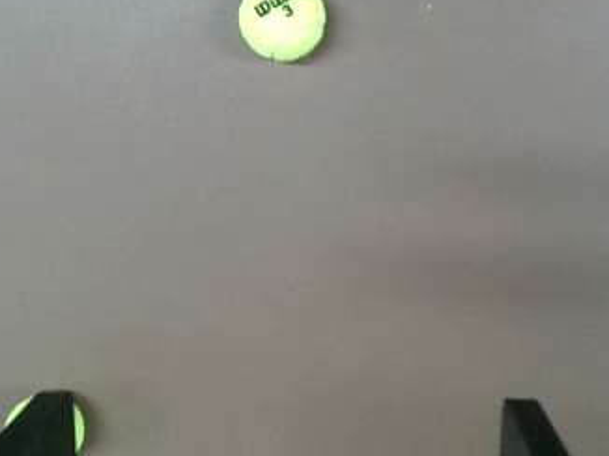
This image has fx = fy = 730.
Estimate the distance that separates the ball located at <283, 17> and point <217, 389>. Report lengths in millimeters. 343 millimeters
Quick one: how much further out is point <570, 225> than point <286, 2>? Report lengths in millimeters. 87 millimeters
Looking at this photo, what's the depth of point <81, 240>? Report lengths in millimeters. 655 millimeters
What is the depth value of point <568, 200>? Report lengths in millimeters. 627 millimeters
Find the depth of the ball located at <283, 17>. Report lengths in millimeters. 546 millimeters
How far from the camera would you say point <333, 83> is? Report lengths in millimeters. 613 millimeters
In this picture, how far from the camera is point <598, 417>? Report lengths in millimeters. 671 millimeters
